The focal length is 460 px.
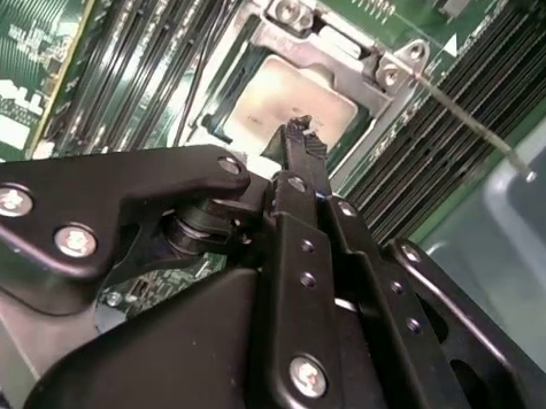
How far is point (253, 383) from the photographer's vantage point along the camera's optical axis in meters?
0.067

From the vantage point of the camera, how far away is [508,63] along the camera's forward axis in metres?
0.169

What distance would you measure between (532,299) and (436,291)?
70 millimetres

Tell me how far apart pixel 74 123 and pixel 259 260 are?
115 millimetres

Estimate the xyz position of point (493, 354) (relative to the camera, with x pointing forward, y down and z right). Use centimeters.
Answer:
(10.1, 3.2, 4.8)

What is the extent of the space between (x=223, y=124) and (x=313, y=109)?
0.036 m

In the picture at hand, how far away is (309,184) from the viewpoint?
0.443 feet

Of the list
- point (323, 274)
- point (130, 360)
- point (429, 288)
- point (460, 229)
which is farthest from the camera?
point (460, 229)

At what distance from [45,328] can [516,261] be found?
16.4 centimetres

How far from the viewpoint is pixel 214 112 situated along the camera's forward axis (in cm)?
17.8

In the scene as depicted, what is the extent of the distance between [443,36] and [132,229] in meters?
0.135

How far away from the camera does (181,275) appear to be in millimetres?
232

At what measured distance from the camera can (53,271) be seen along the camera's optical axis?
65 mm

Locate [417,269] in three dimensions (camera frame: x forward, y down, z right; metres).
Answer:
(0.117, 0.016, 0.037)

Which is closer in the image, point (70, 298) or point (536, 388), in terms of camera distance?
point (70, 298)

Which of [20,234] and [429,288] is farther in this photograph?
[429,288]

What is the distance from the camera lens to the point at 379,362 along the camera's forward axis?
0.277 ft

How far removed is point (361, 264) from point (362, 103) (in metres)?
0.089

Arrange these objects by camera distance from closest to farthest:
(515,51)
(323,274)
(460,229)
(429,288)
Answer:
1. (323,274)
2. (429,288)
3. (515,51)
4. (460,229)

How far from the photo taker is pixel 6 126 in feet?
0.603

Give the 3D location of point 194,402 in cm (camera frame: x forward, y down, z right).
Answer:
(6.2, 2.6, -1.0)

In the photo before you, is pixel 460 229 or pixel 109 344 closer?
pixel 109 344

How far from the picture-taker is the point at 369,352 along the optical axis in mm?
88
